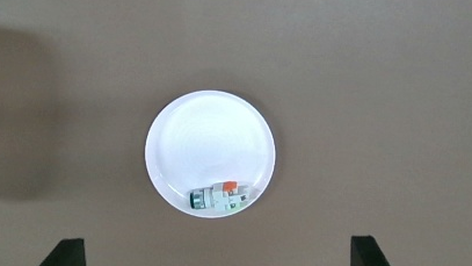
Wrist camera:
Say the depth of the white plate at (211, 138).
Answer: 641 millimeters
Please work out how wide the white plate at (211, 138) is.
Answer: 183 millimeters
